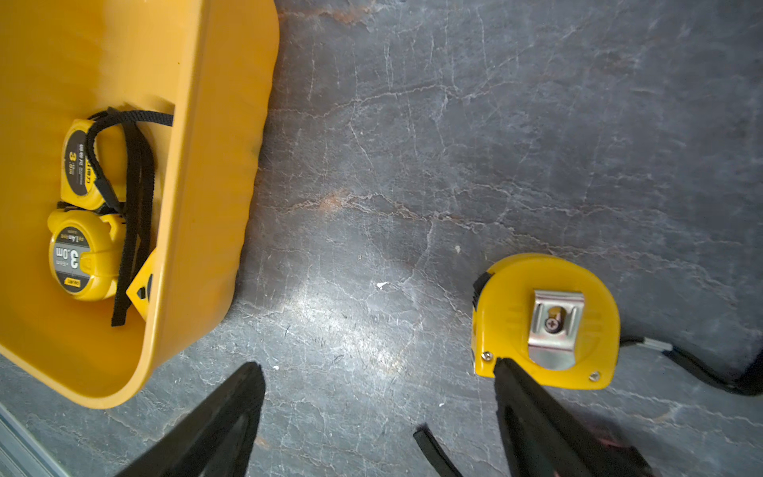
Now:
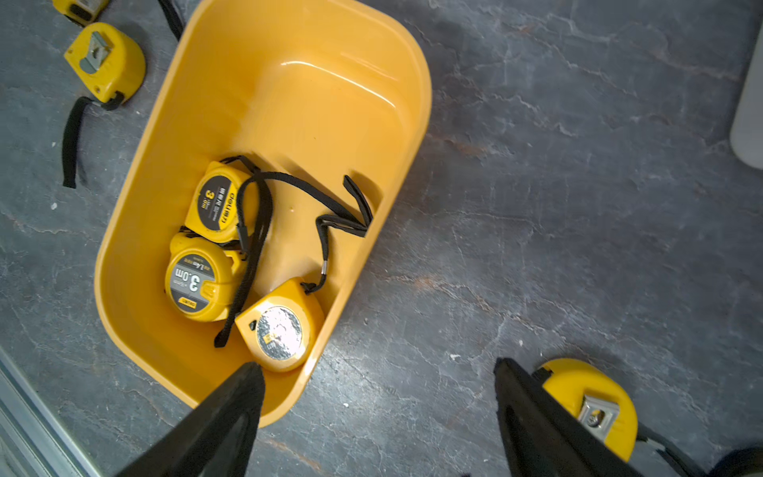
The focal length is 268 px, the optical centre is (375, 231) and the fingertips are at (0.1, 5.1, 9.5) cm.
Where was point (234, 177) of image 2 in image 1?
[87, 127]
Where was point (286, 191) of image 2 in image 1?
[164, 136]
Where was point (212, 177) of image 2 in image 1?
[71, 135]
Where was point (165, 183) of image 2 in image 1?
[23, 154]
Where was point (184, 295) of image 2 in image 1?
[68, 275]
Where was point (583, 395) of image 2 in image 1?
[532, 291]
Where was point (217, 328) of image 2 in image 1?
[112, 305]
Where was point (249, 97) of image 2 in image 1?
[101, 37]
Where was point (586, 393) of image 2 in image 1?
[536, 288]
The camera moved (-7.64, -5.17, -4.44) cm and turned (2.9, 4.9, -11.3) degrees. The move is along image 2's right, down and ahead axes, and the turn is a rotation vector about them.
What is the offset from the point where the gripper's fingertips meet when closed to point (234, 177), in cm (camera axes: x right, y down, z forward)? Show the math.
Same point in image 1: (87, 127)
Lens distortion: small
Corrected for the turn = (87, 127) rotated by (-2.9, -4.9, 11.3) degrees = (69, 73)
Parallax in x = 69 − 234 = -165 px
Pixels from centre = 69 − 375 = -306 px
Depth = (focal length × move right − pixels from centre × move ahead) ÷ parallax = (268 × (-7.64) − (-306) × (-4.44)) ÷ (-165) = (-2047.52 − 1358.64) ÷ (-165) = -3406.16 ÷ (-165) = 20.6 cm
Right of the camera ≈ -10.8 cm
Down from the camera ≈ -3.9 cm
From the fingertips = (right, down, depth) − fingertips = (-10.8, -3.9, 20.6) − (0.1, 5.1, 9.5) = (-10.9, -9.0, 11.1) cm
Between the fingers? no
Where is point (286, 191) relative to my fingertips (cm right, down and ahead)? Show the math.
Same point in image 1: (164, 136)
Lens distortion: small
Corrected for the turn = (164, 136) rotated by (-2.9, -4.9, 11.3) degrees = (153, 101)
Parallax in x = 153 − 286 = -133 px
Pixels from centre = 153 − 375 = -222 px
Depth = (focal length × move right − pixels from centre × move ahead) ÷ parallax = (268 × (-7.64) − (-222) × (-4.44)) ÷ (-133) = (-2047.52 − 985.68) ÷ (-133) = -3033.2 ÷ (-133) = 22.8 cm
Right of the camera ≈ -7.6 cm
Down from the camera ≈ -3.2 cm
From the fingertips = (right, down, depth) − fingertips = (-7.6, -3.2, 22.8) − (0.1, 5.1, 9.5) = (-7.7, -8.3, 13.3) cm
Between the fingers? no
